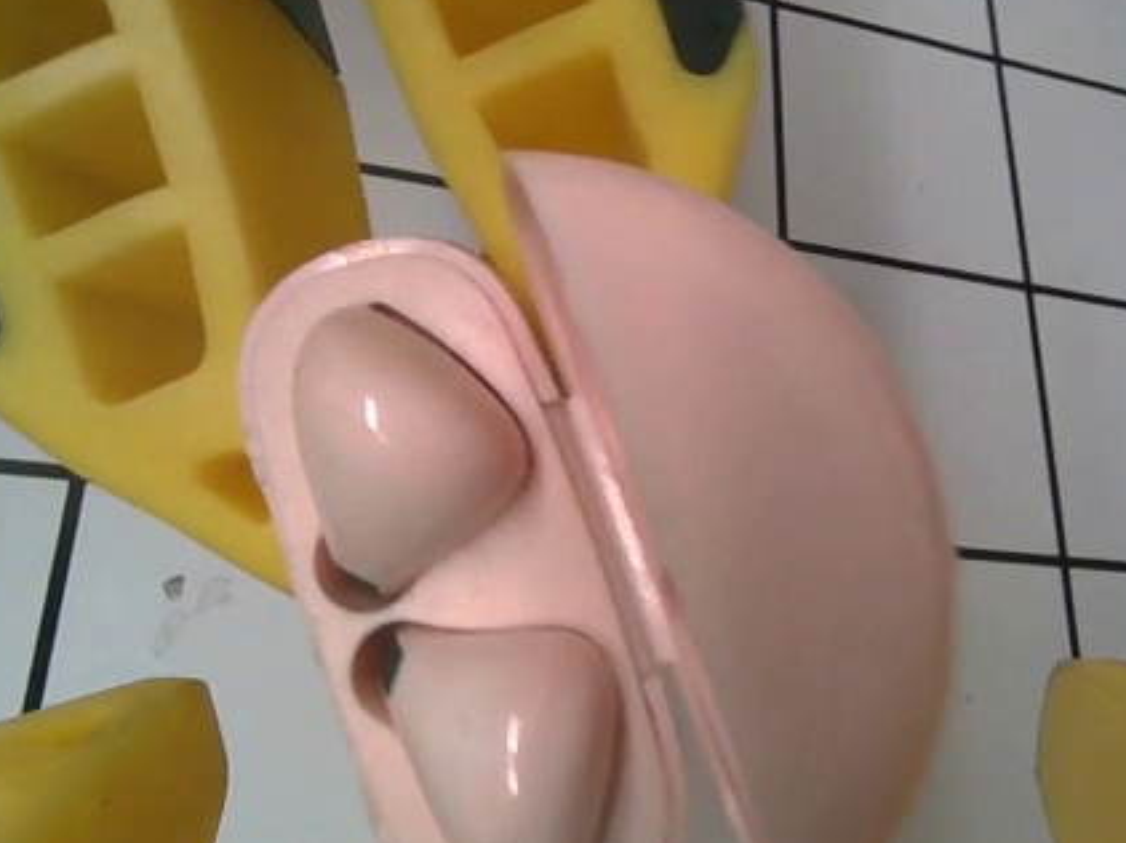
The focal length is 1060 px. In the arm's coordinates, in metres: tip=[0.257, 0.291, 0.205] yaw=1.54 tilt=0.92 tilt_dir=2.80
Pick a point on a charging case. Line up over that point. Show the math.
Charging case: pixel (724, 518)
Going straight down, the gripper lands at: (625, 725)
Offset right in the picture ≈ -0.012 m (measured in the arm's xy plane; from this camera angle, the point appears right of the landing spot)
Offset up in the picture ≈ 0.008 m
Picture right, in the arm's axes = (cos(yaw), sin(yaw)) = (cos(1.54), sin(1.54)) = (0.031, 1.000)
Picture up, in the arm's axes = (-sin(yaw), cos(yaw)) = (-1.000, 0.031)
Move = offset right * picture right + offset up * picture up = -0.012 * (0.031, 1.000) + 0.008 * (-1.000, 0.031) = (-0.008, -0.012) m
Goal = tip + move = (0.257, 0.291) + (-0.008, -0.012) = (0.249, 0.279) m
Length of the move = sqrt((-0.008)^2 + (-0.012)^2) = 0.014 m
Lined up to begin with (within 0.02 m)? 0.014 < 0.02, so yes
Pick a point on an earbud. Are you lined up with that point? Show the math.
Earbud: pixel (417, 457)
Going straight down, the gripper lands at: (625, 725)
Offset right in the picture ≈ -0.025 m
Offset up in the picture ≈ 0.013 m
Picture right, in the arm's axes = (cos(yaw), sin(yaw)) = (cos(1.54), sin(1.54)) = (0.031, 1.000)
Picture up, in the arm's axes = (-sin(yaw), cos(yaw)) = (-1.000, 0.031)
Move = offset right * picture right + offset up * picture up = -0.025 * (0.031, 1.000) + 0.013 * (-1.000, 0.031) = (-0.014, -0.025) m
Goal = tip + move = (0.257, 0.291) + (-0.014, -0.025) = (0.243, 0.266) m
Length of the move = sqrt((-0.014)^2 + (-0.025)^2) = 0.029 m
Lined up (within 0.02 m)? 0.029 >= 0.02, so no
